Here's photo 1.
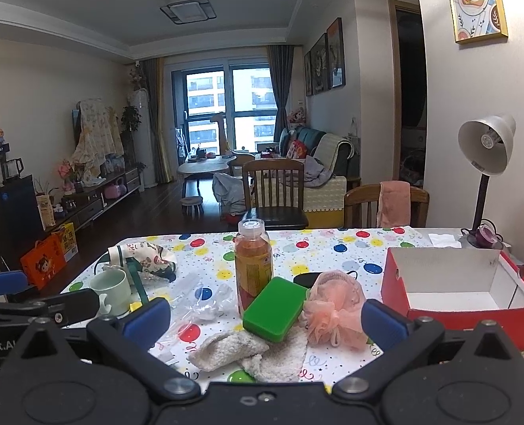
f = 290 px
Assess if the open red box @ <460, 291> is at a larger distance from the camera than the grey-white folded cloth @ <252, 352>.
Yes

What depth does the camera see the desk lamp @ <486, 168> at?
21.8 inches

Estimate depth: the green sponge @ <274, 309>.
17.6 inches

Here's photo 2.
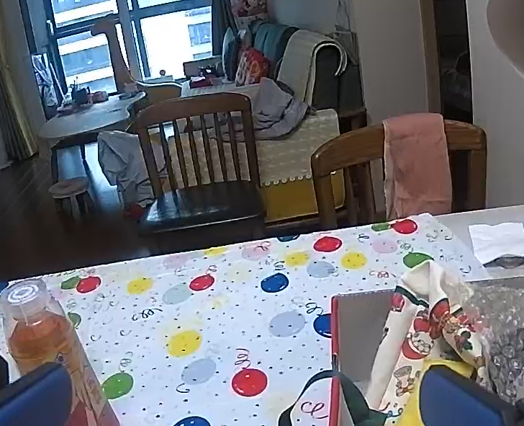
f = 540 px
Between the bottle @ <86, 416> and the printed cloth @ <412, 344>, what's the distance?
11.7 inches

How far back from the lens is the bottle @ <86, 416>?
17.8 inches

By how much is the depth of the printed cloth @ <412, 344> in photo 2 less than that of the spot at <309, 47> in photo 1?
135.5 inches

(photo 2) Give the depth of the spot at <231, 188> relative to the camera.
82.2 inches

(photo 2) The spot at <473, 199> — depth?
52.1 inches

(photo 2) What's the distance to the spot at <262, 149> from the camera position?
85.6 inches

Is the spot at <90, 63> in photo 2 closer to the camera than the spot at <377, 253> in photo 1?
No

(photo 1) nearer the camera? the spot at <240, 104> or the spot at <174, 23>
The spot at <174, 23>

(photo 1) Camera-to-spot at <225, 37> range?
158.3 inches

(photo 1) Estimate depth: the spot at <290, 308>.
17.6 inches

